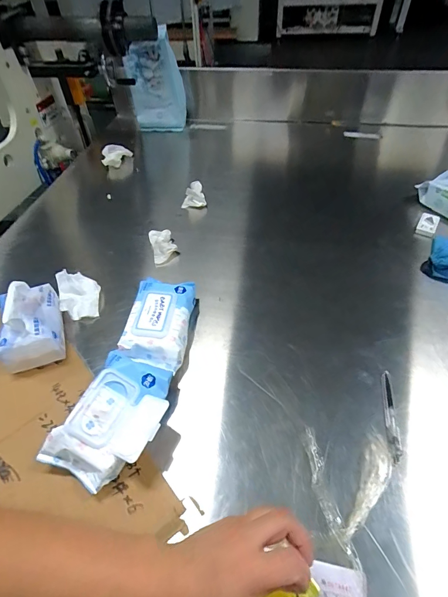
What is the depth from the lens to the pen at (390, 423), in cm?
50.6
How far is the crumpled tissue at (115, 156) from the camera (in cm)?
104.0
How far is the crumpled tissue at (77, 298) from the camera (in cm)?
68.3
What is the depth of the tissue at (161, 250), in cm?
78.3
